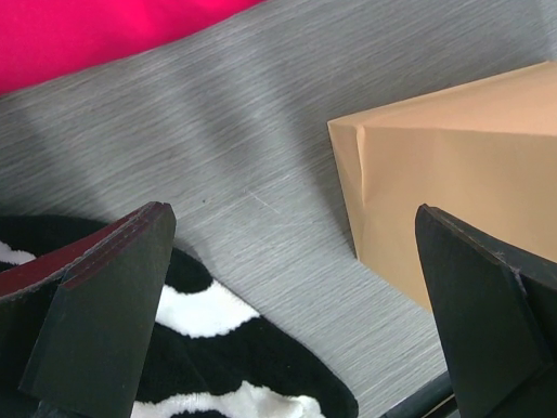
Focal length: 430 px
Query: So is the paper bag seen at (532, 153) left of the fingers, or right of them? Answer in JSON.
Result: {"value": "right"}
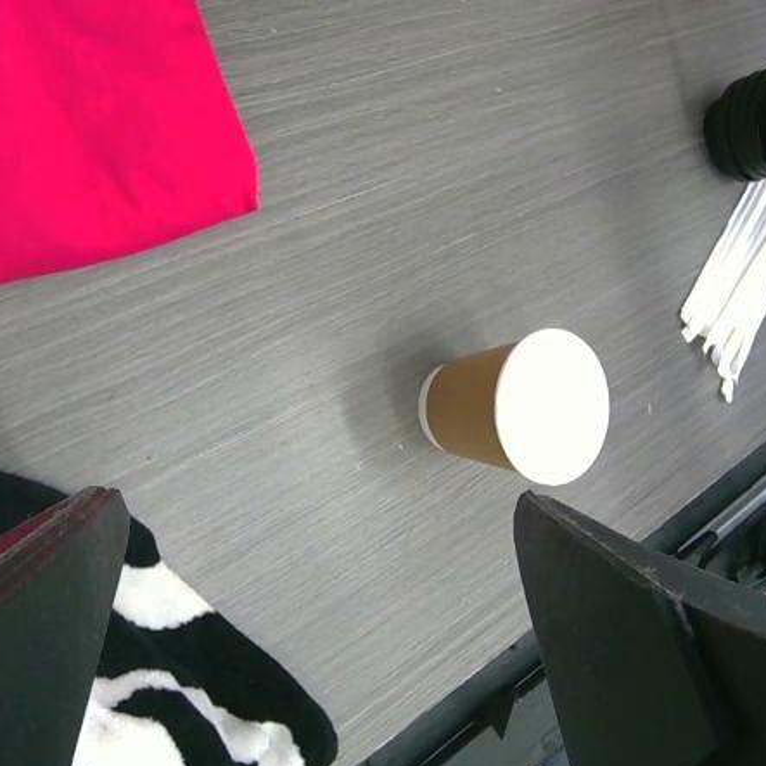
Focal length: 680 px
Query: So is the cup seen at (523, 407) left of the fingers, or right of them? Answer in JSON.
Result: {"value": "right"}
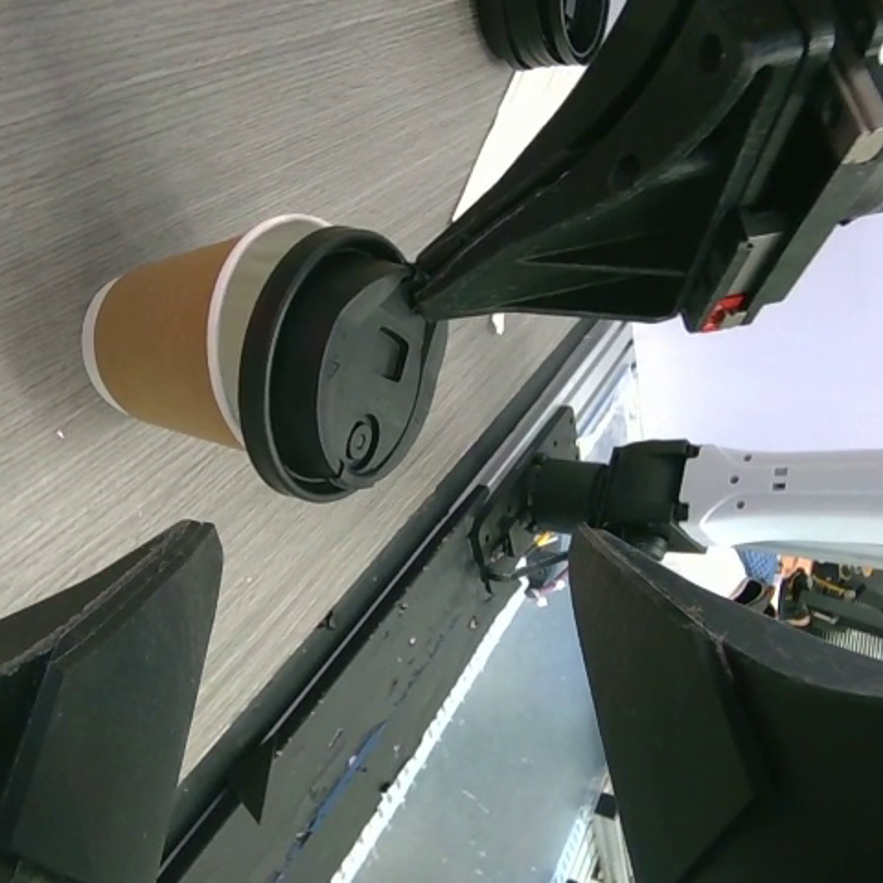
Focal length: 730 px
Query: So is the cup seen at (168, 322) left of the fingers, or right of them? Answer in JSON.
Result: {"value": "left"}
